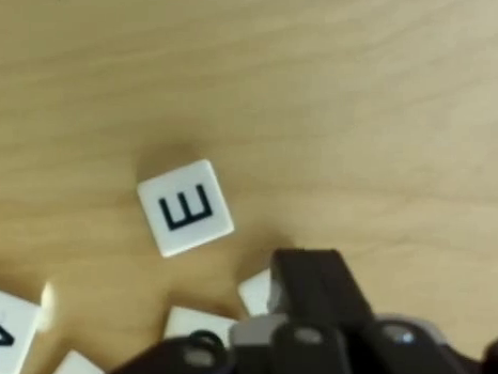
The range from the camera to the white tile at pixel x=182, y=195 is 0.185 meters.
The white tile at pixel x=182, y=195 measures 0.019 meters across.
